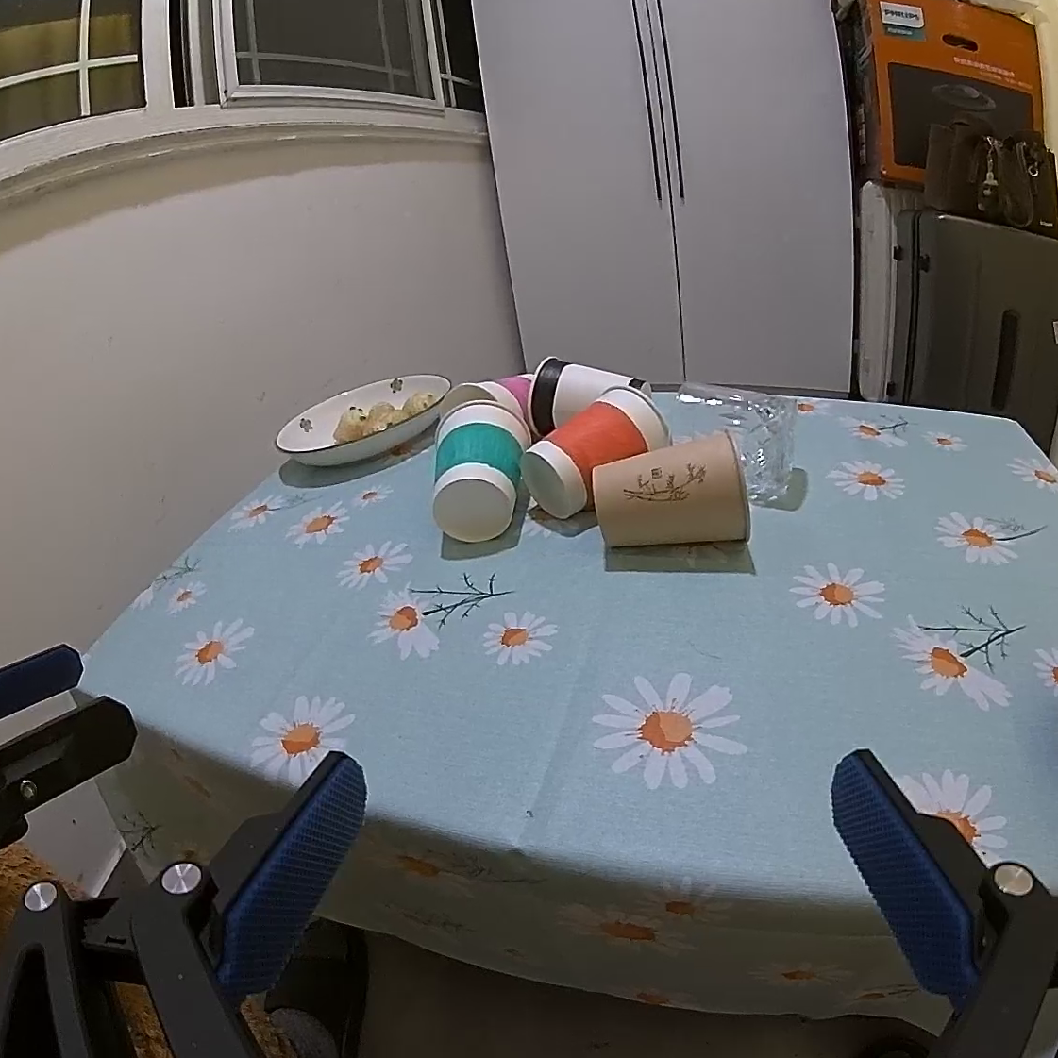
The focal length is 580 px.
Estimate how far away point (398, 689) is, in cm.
29.1
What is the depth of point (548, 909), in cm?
24.1
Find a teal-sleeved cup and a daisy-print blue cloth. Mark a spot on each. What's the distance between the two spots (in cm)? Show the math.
Teal-sleeved cup: at (483, 443), depth ≈ 38.4 cm
Daisy-print blue cloth: at (598, 746), depth ≈ 25.1 cm
Difference in the image plane ≈ 18.9 cm
Depth difference = 38.4 − 25.1 = 13.3 cm
Straight-line distance = √(difference in the image plane² + depth difference²) = √(18.9² + 13.3²) = 23.1 cm
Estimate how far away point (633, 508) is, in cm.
33.2
